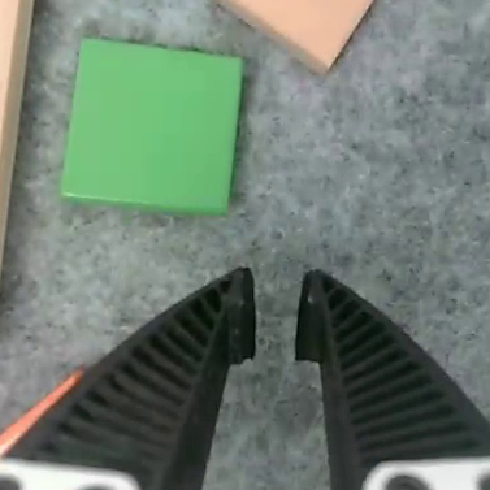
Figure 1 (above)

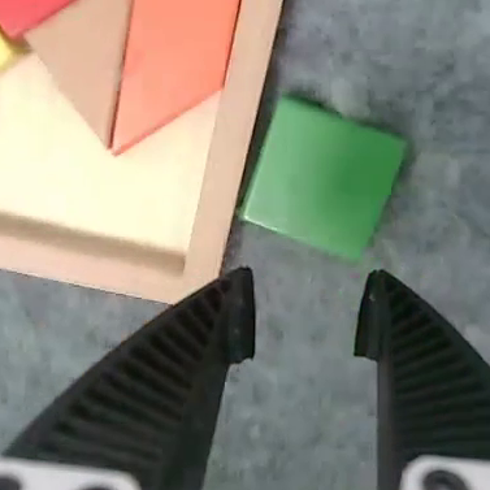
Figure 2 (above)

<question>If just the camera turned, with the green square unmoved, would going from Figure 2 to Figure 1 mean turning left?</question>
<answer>No</answer>
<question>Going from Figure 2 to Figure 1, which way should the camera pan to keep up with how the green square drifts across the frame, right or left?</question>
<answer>Left</answer>
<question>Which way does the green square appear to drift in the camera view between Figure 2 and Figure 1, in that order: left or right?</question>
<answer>Left</answer>
